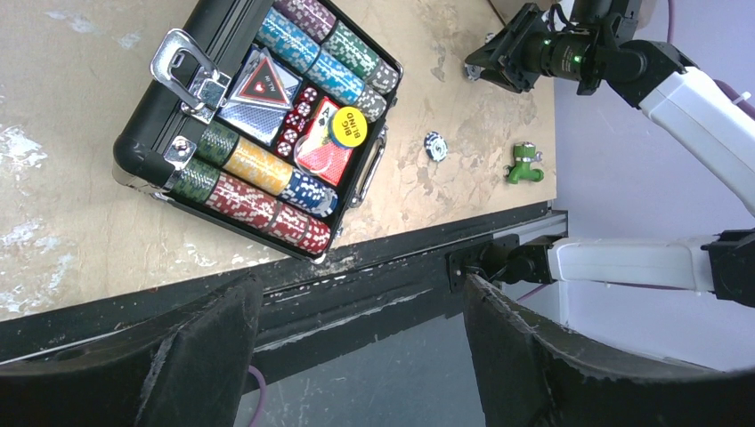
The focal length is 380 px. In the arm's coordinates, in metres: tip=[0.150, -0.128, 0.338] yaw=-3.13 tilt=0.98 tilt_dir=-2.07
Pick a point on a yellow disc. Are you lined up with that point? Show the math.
Yellow disc: at (347, 126)
Spot straight below the gripper: (193, 229)
Offset right in the picture ~ 0.169 m
Offset up in the picture ~ 0.126 m
Picture right, in the arm's axes = (cos(yaw), sin(yaw)) = (cos(-3.13), sin(-3.13)) = (-1.000, -0.012)
Picture up, in the arm's axes = (-sin(yaw), cos(yaw)) = (0.012, -1.000)
Move = offset right * picture right + offset up * picture up = 0.169 * (-1.000, -0.012) + 0.126 * (0.012, -1.000) = (-0.167, -0.128) m
New position = tip + move = (0.150, -0.128) + (-0.167, -0.128) = (-0.017, -0.256) m
Length of the move = sqrt((-0.167)**2 + (-0.128)**2) = 0.210 m
Lined up (within 0.02 m)? 0.210 >= 0.02, so no
